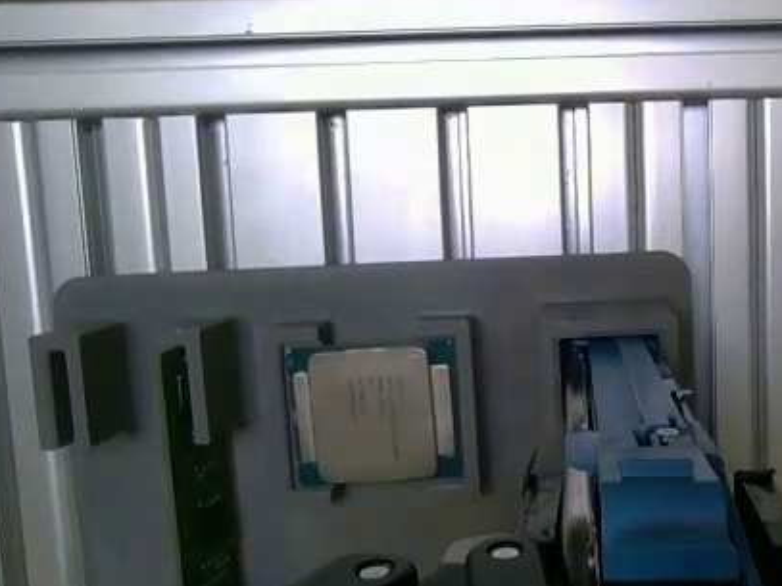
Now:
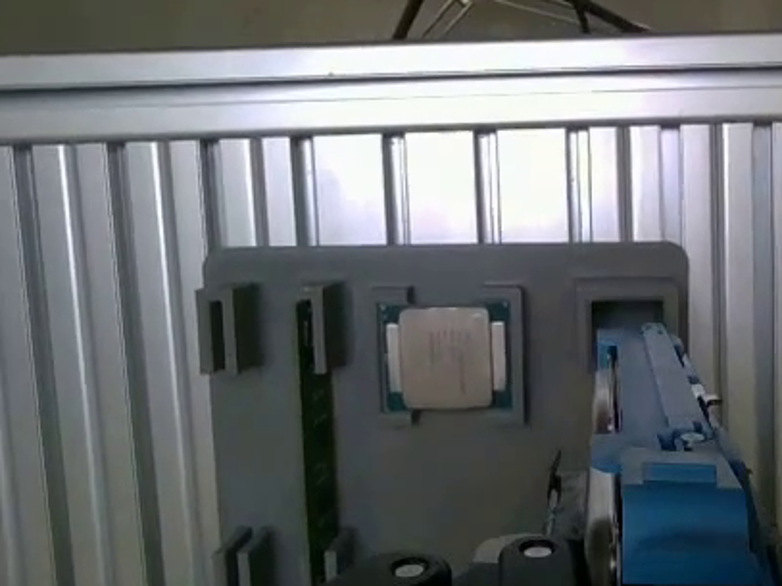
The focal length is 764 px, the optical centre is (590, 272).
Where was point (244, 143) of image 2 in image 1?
[136, 126]
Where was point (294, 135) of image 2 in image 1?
[202, 115]
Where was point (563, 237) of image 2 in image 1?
[554, 251]
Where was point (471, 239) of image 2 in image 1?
[436, 255]
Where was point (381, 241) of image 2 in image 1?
[319, 261]
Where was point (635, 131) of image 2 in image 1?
[648, 108]
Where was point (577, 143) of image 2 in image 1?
[573, 124]
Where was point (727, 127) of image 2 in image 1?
[771, 105]
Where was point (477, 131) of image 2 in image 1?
[442, 109]
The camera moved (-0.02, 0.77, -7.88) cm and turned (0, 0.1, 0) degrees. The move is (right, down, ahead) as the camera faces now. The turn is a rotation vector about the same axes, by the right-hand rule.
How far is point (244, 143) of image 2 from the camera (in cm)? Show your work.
In image 1: (136, 126)
Lens distortion: small
With the camera's turn undone = (136, 126) rotated by (0, -0.1, 0) degrees = (134, 126)
Disparity in x = 134 - 244 = -110 px
Pixels from centre = 134 - 590 = -456 px
Depth = (focal length * move right - pixels from centre * move ahead) / disparity = (764 * (-0.02) - (-456) * (-7.88)) / (-110) = (-15.28 - 3593.28) / (-110) = -3608.56 / (-110) = 32.8 cm
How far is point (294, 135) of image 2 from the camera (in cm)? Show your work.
In image 1: (202, 115)
Lens distortion: small
With the camera's turn undone = (202, 115) rotated by (0, -0.1, 0) degrees = (200, 115)
Disparity in x = 200 - 294 = -94 px
Pixels from centre = 200 - 590 = -390 px
Depth = (focal length * move right - pixels from centre * move ahead) / disparity = (764 * (-0.02) - (-390) * (-7.88)) / (-94) = (-15.28 - 3073.2) / (-94) = -3088.48 / (-94) = 32.9 cm
